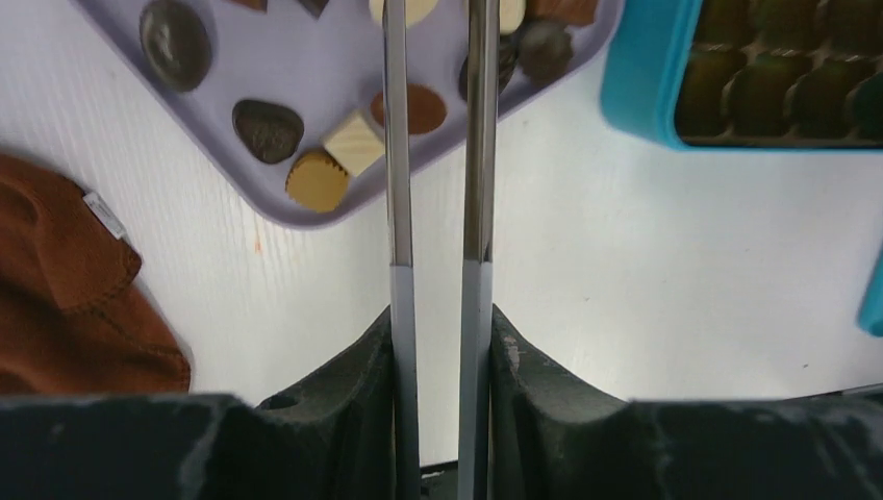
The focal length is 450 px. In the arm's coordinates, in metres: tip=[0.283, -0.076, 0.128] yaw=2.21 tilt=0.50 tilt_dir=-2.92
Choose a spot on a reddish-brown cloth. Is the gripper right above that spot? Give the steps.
Reddish-brown cloth: pixel (86, 341)
Going straight down, the gripper lands at: (398, 196)
Gap right in the picture ≈ -0.174 m
Gap up in the picture ≈ -0.064 m
Picture right, in the arm's axes = (cos(yaw), sin(yaw)) = (cos(2.21), sin(2.21)) = (-0.597, 0.803)
Picture up, in the arm's axes = (-sin(yaw), cos(yaw)) = (-0.803, -0.597)
Move = gap right × picture right + gap up × picture up = -0.174 × (-0.597, 0.803) + (-0.064) × (-0.803, -0.597) = (0.155, -0.102) m
Target = tip + move = (0.283, -0.076) + (0.155, -0.102) = (0.438, -0.178) m
Length of the move = √(0.155² + (-0.102)²) = 0.186 m
Lined up (within 0.02 m)? 0.186 ≥ 0.02, so no
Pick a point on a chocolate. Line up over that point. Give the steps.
Chocolate: pixel (176, 46)
Going straight down, the gripper lands at: (398, 196)
Gap right in the picture ≈ -0.092 m
Gap up in the picture ≈ 0.079 m
Picture right, in the arm's axes = (cos(yaw), sin(yaw)) = (cos(2.21), sin(2.21)) = (-0.597, 0.803)
Picture up, in the arm's axes = (-sin(yaw), cos(yaw)) = (-0.803, -0.597)
Move = gap right × picture right + gap up × picture up = -0.092 × (-0.597, 0.803) + 0.079 × (-0.803, -0.597) = (-0.009, -0.121) m
Target = tip + move = (0.283, -0.076) + (-0.009, -0.121) = (0.274, -0.197) m
Length of the move = √((-0.009)² + (-0.121)²) = 0.121 m
Lined up already (within 0.02 m)? 0.121 ≥ 0.02, so no
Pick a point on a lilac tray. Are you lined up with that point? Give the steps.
Lilac tray: pixel (296, 61)
Going straight down, the gripper lands at: (398, 196)
Gap right in the picture ≈ -0.047 m
Gap up in the picture ≈ 0.072 m
Picture right, in the arm's axes = (cos(yaw), sin(yaw)) = (cos(2.21), sin(2.21)) = (-0.597, 0.803)
Picture up, in the arm's axes = (-sin(yaw), cos(yaw)) = (-0.803, -0.597)
Move = gap right × picture right + gap up × picture up = -0.047 × (-0.597, 0.803) + 0.072 × (-0.803, -0.597) = (-0.030, -0.081) m
Target = tip + move = (0.283, -0.076) + (-0.030, -0.081) = (0.253, -0.157) m
Length of the move = √((-0.030)² + (-0.081)²) = 0.086 m
Lined up (within 0.02 m)? 0.086 ≥ 0.02, so no
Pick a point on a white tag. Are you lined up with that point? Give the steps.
White tag: pixel (93, 200)
Going straight down, the gripper lands at: (398, 196)
Gap right in the picture ≈ -0.151 m
Gap up in the picture ≈ 0.011 m
Picture right, in the arm's axes = (cos(yaw), sin(yaw)) = (cos(2.21), sin(2.21)) = (-0.597, 0.803)
Picture up, in the arm's axes = (-sin(yaw), cos(yaw)) = (-0.803, -0.597)
Move = gap right × picture right + gap up × picture up = -0.151 × (-0.597, 0.803) + 0.011 × (-0.803, -0.597) = (0.081, -0.128) m
Target = tip + move = (0.283, -0.076) + (0.081, -0.128) = (0.364, -0.204) m
Length of the move = √(0.081² + (-0.128)²) = 0.151 m
Lined up (within 0.02 m)? 0.151 ≥ 0.02, so no
